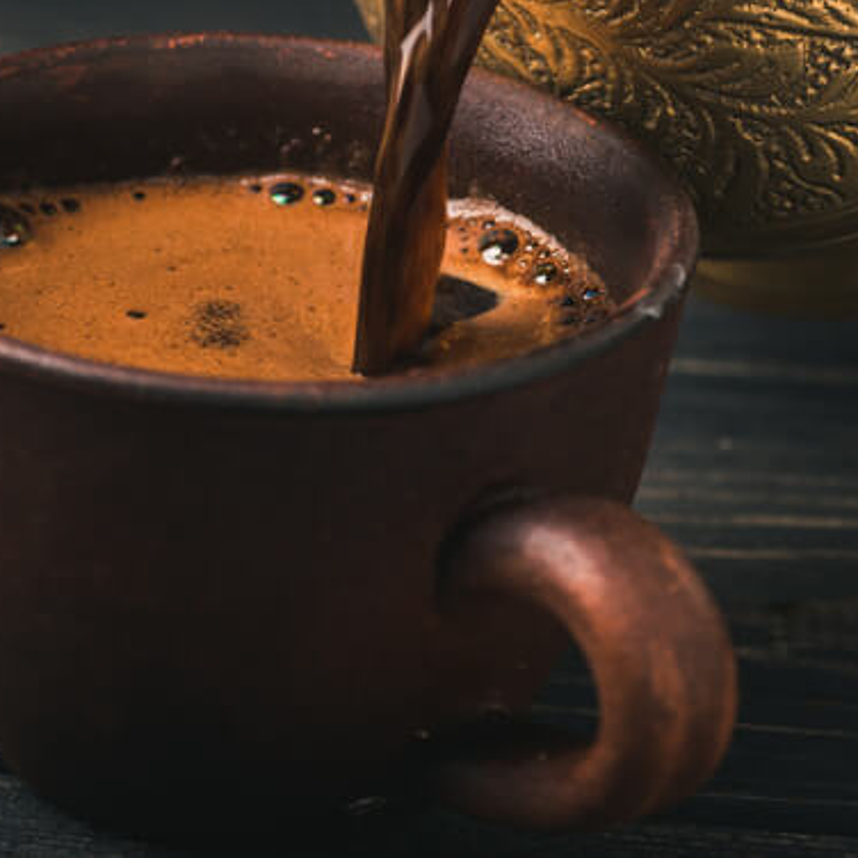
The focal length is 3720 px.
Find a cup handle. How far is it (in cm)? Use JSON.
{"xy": [624, 656], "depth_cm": 30.9}
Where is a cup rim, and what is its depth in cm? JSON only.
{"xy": [243, 389], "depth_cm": 31.5}
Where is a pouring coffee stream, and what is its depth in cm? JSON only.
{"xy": [441, 30], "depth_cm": 35.1}
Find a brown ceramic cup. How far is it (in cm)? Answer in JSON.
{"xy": [281, 500], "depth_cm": 31.9}
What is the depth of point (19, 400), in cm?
32.3
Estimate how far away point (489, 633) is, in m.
0.333
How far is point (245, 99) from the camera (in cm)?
38.6
